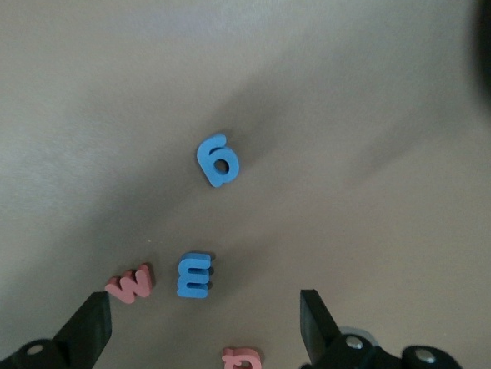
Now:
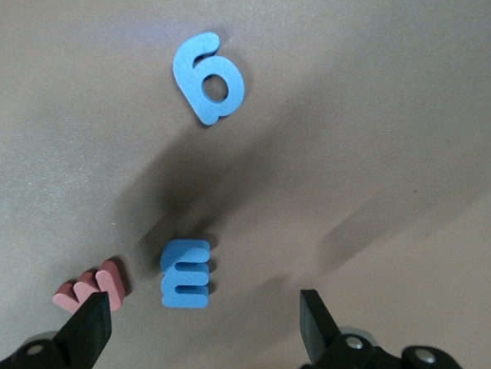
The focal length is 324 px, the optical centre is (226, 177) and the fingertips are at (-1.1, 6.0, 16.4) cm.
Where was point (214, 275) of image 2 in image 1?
[212, 277]
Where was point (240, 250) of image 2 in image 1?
[231, 261]
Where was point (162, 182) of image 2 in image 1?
[183, 217]
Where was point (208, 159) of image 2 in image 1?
[214, 206]
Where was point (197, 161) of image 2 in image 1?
[207, 207]
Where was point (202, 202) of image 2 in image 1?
[209, 231]
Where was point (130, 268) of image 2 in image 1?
[157, 269]
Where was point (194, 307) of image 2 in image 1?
[198, 297]
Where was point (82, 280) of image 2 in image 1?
[125, 276]
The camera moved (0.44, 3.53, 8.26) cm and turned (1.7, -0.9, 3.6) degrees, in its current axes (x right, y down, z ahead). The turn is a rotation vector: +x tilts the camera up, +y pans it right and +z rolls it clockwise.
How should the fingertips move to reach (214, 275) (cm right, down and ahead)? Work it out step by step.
Same point in image 1: (212, 277)
Lens distortion: small
With the camera's turn undone = (212, 277) rotated by (-1.7, 0.9, -3.6) degrees = (224, 288)
Disparity in y = 288 − 275 = 13 px
Pixels from centre = 288 − 177 = 111 px
Depth = (focal length × move down − pixels from centre × move ahead) ÷ disparity = (324 × 3.53 − 111 × 8.26) ÷ 13 = (1143.72 − 916.86) ÷ 13 = 226.86 ÷ 13 = 17.5 cm
Right of the camera = (x − centre x) × depth ÷ focal length = (214 − 226) × 17.5 ÷ 324 = -0.6 cm
Down from the camera = (y − centre y) × depth ÷ focal length = (275 − 177) × 17.5 ÷ 324 = 5.3 cm
From the fingertips = (right, down, depth) − fingertips = (-0.6, 5.3, 17.5) − (-1.1, 6.0, 16.4) = (0.5, -0.7, 1.1) cm
If I closed now, would that point be between the fingertips? maybe
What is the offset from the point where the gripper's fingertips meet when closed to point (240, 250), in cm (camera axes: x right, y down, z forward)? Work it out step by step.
Same point in image 1: (231, 261)
Lens distortion: small
With the camera's turn undone = (231, 261) rotated by (-1.7, 0.9, -3.6) degrees = (242, 271)
Disparity in y = 271 − 250 = 21 px
Pixels from centre = 271 − 177 = 94 px
Depth = (focal length × move down − pixels from centre × move ahead) ÷ disparity = (324 × 3.53 − 94 × 8.26) ÷ 21 = (1143.72 − 776.44) ÷ 21 = 367.28 ÷ 21 = 17.5 cm
Right of the camera = (x − centre x) × depth ÷ focal length = (240 − 226) × 17.5 ÷ 324 = 0.8 cm
Down from the camera = (y − centre y) × depth ÷ focal length = (250 − 177) × 17.5 ÷ 324 = 3.9 cm
From the fingertips = (right, down, depth) − fingertips = (0.8, 3.9, 17.5) − (-1.1, 6.0, 16.4) = (1.9, -2.1, 1.1) cm
If I closed now, would that point be between the fingertips? no
